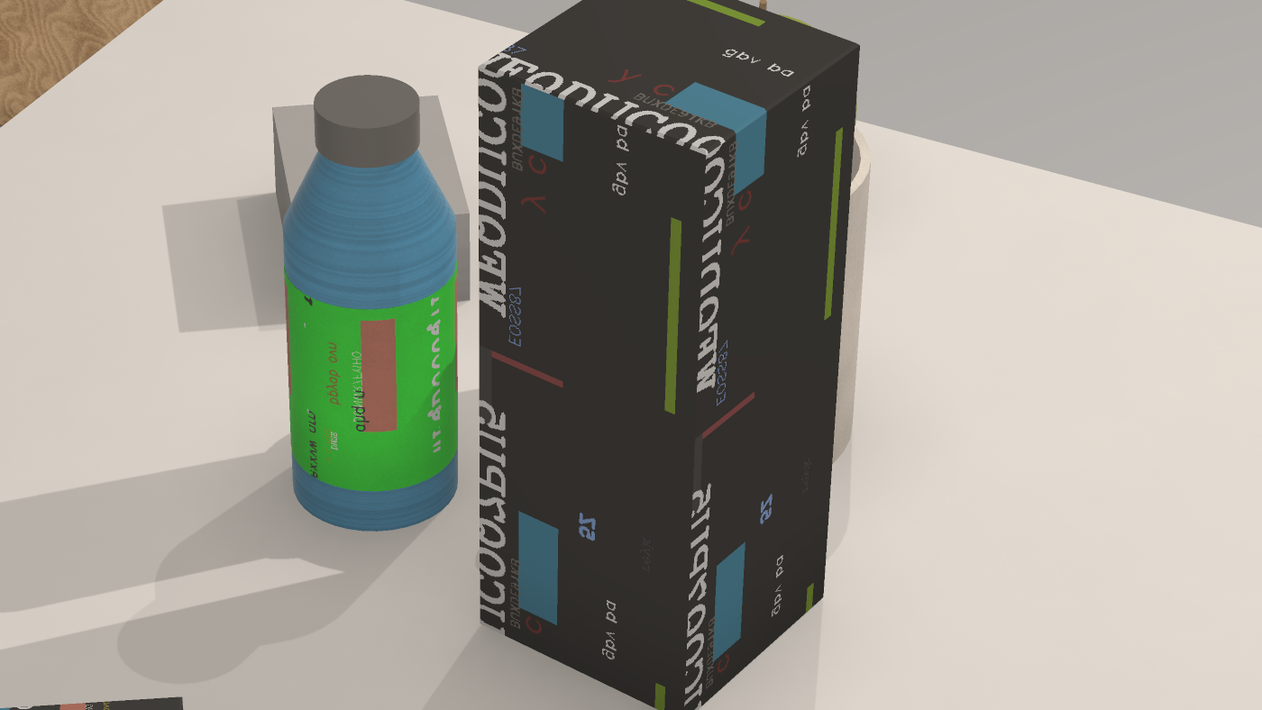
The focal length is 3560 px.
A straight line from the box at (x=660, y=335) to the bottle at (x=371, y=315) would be 0.12 meters long.
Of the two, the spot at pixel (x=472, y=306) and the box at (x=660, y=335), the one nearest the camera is the box at (x=660, y=335).
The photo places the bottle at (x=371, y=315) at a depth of 1.02 meters.
